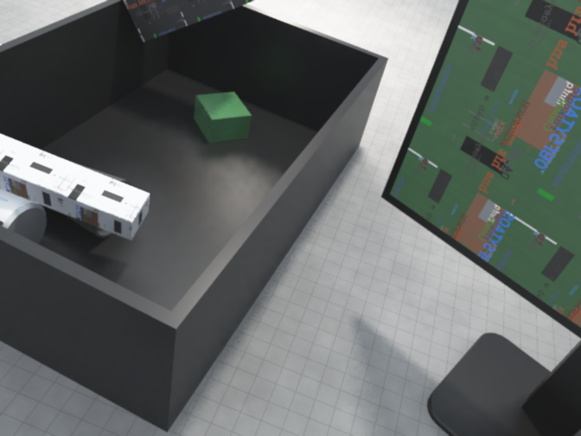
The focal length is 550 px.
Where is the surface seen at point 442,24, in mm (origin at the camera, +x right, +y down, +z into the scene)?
(414, -527, 1489)

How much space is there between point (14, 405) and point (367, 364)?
0.37 metres

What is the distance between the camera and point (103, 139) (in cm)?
84.1

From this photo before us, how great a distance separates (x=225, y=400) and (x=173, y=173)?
368 mm

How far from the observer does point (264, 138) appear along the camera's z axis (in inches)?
36.41

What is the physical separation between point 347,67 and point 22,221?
1.745 ft

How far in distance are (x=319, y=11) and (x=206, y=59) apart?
1.701 feet

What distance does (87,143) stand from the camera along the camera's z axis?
0.83 metres

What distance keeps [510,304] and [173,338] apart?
510 millimetres

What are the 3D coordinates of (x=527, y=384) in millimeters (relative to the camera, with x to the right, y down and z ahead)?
(281, 197, 646)

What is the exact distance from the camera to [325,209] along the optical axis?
825mm

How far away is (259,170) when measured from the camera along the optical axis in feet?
2.82

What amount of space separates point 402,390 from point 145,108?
610 millimetres

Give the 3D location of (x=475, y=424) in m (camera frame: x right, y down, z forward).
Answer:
(0.201, 0.224, 0.594)

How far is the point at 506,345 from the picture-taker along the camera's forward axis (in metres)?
0.68

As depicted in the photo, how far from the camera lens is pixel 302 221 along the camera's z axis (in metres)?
0.74

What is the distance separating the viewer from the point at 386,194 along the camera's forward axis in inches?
24.40

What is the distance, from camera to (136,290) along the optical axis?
0.65 metres
